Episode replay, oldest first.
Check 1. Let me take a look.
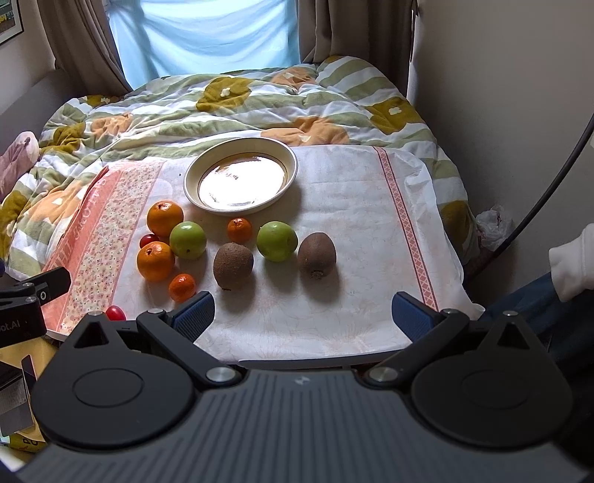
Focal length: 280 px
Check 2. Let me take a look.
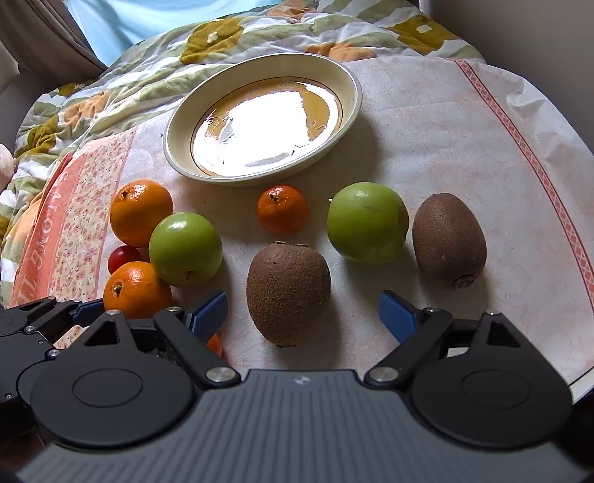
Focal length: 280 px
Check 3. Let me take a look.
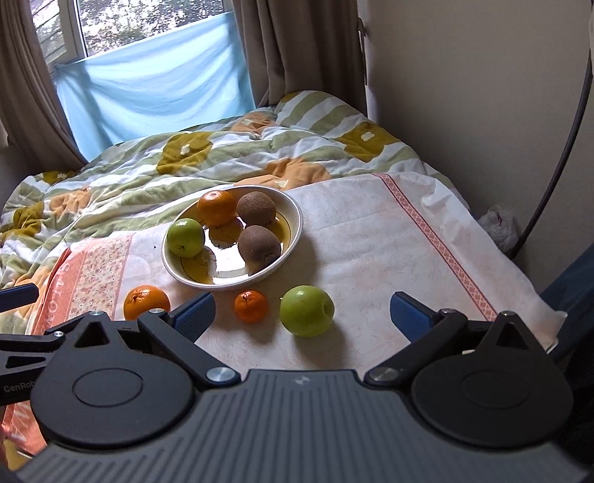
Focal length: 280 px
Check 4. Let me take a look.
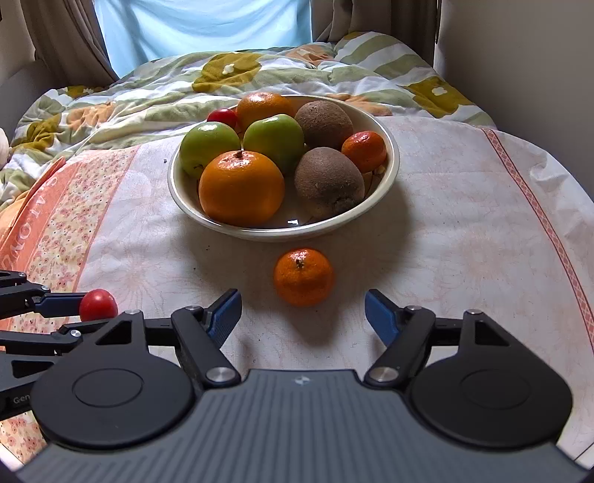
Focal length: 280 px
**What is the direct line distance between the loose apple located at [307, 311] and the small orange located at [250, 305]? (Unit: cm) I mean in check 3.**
The 3D distance between the loose apple located at [307, 311] and the small orange located at [250, 305] comes to 6.6 cm.

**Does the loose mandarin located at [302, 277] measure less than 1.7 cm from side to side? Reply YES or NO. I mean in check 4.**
NO.

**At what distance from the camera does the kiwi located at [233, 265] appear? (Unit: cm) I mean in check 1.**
The depth of the kiwi located at [233, 265] is 34.0 cm.

